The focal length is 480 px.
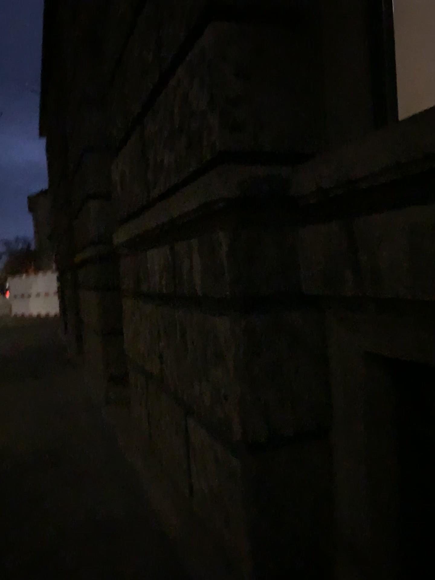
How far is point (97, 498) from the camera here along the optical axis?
121 inches

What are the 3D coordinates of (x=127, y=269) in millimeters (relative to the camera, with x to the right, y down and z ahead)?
(-654, -102, 3535)

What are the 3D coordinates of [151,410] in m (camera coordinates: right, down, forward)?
(-0.40, 0.77, 2.96)

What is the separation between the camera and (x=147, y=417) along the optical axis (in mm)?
3088

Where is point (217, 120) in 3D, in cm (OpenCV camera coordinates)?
(0, -56, 166)

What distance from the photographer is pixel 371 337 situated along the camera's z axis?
1542 mm

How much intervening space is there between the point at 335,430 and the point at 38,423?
375cm

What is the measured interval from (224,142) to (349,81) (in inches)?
21.0

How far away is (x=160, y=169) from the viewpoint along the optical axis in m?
2.37

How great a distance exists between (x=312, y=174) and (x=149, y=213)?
1.11m

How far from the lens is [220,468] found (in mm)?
1885

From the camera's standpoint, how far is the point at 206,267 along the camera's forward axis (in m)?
1.94

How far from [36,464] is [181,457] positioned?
5.87 feet

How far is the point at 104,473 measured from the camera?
11.4 feet

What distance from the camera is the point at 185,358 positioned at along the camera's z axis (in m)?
2.16

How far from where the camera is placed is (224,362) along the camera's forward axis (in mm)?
1740

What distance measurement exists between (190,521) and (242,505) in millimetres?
788
